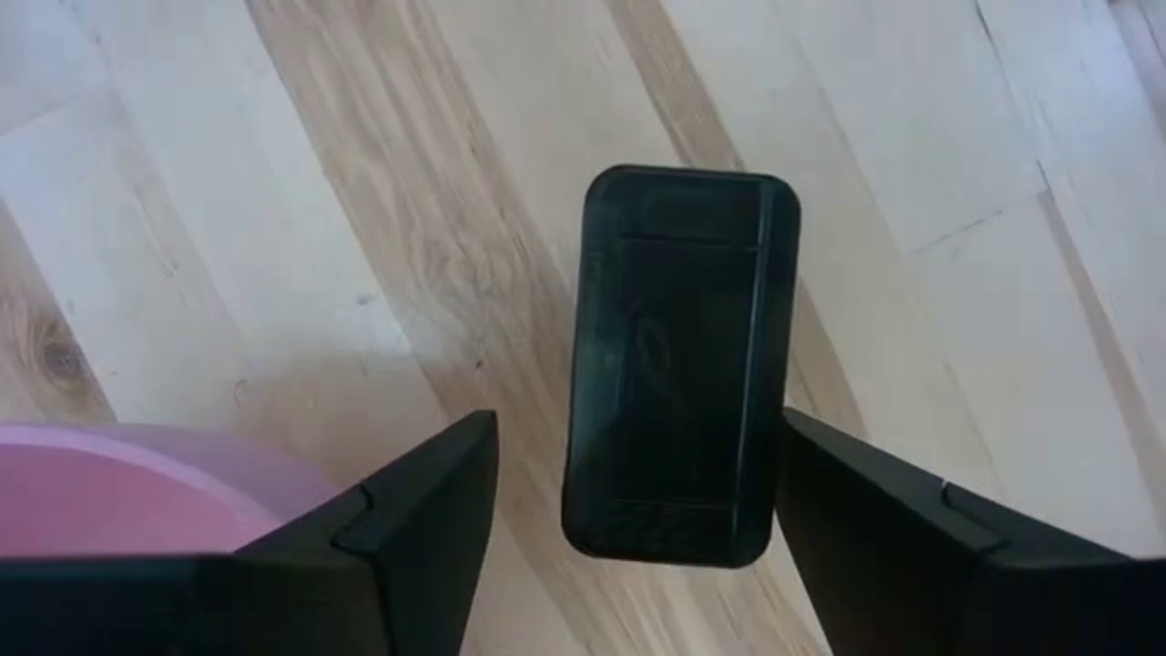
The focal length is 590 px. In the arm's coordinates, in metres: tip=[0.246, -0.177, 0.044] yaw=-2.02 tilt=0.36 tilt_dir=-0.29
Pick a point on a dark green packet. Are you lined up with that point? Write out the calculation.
Dark green packet: pixel (678, 367)
Where the gripper would land: (641, 436)
Gap right in the picture: about 0.004 m
Gap up in the picture: about 0.014 m
Picture right, in the arm's axes = (cos(yaw), sin(yaw)) = (cos(-2.02), sin(-2.02)) = (-0.434, -0.901)
Picture up, in the arm's axes = (-sin(yaw), cos(yaw)) = (0.901, -0.434)
Move = gap right * picture right + gap up * picture up = 0.004 * (-0.434, -0.901) + 0.014 * (0.901, -0.434) = (0.011, -0.010) m
Target = tip + move = (0.246, -0.177) + (0.011, -0.010) = (0.257, -0.187) m
Length of the move = sqrt(0.011^2 + (-0.010)^2) = 0.015 m
Lined up (within 0.02 m)? 0.015 < 0.02, so yes
